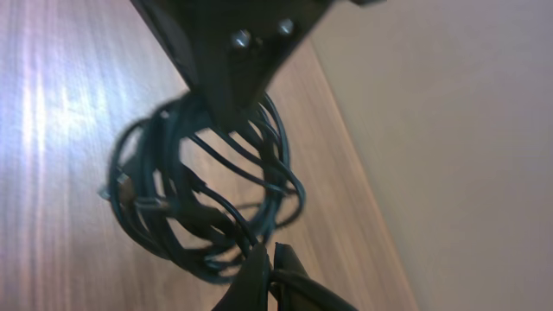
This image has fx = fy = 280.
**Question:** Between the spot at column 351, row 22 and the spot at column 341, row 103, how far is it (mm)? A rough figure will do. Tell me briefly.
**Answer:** 178 mm or so.

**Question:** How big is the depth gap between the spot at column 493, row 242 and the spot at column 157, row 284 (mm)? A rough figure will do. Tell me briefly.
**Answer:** 197 mm, approximately.

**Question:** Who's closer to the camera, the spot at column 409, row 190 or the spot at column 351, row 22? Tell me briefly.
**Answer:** Going with the spot at column 409, row 190.

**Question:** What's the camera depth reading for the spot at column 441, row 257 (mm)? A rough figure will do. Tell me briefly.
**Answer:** Depth: 491 mm.

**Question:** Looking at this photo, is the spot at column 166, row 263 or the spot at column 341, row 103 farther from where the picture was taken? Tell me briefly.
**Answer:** The spot at column 341, row 103, by depth.

